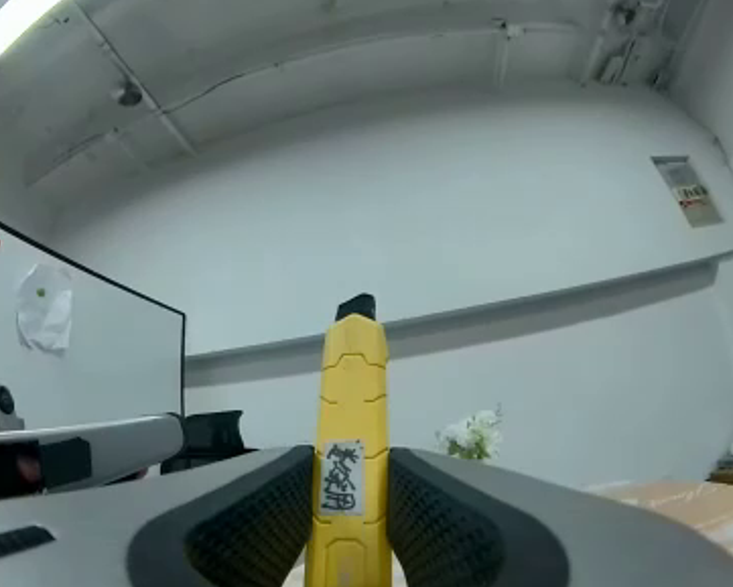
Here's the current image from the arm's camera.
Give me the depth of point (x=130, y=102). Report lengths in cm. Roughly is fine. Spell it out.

one hundred thirty-nine centimetres

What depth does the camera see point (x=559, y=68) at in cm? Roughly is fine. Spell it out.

one hundred eighty-one centimetres

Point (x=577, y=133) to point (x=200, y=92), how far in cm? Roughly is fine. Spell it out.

two hundred forty-three centimetres

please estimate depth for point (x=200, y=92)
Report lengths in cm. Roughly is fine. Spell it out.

one hundred sixty-one centimetres

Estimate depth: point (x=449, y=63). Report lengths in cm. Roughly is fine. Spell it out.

one hundred eighty centimetres

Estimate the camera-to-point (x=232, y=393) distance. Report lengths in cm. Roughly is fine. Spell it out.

one hundred fifty-two centimetres

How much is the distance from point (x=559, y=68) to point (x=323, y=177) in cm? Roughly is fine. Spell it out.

one hundred ninety-nine centimetres

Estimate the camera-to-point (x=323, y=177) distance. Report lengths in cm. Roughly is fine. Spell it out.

one hundred seventy-seven centimetres

